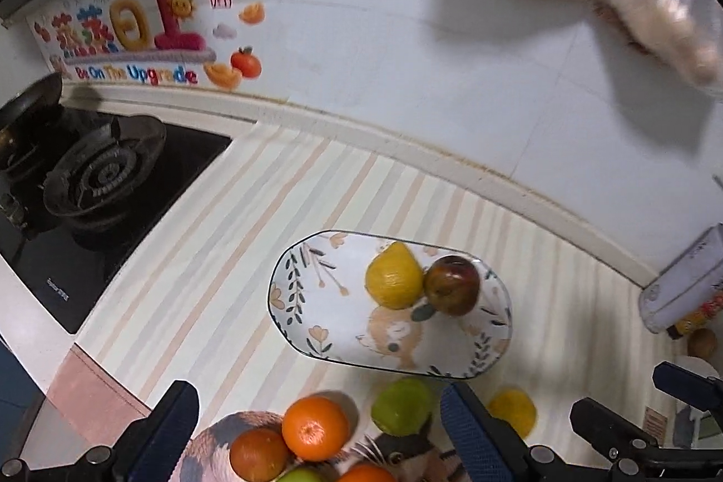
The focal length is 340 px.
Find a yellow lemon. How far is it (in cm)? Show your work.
Location: (394, 276)
Endpoints: (375, 257), (416, 300)
Apparent span = sqrt((416 - 375)^2 + (300 - 257)^2) = 59 px
True span: about 6.3 cm
Distance = focal length * true span / apparent span = 340 * 6.3 / 59 = 36.3 cm
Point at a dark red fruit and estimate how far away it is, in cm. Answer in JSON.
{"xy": [258, 455], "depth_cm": 27.2}
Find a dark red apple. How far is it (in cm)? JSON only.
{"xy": [452, 285], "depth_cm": 33.2}
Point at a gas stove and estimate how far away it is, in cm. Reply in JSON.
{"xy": [93, 178], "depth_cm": 47.9}
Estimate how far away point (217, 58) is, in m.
0.470
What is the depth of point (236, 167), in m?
0.497
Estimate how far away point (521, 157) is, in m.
0.383
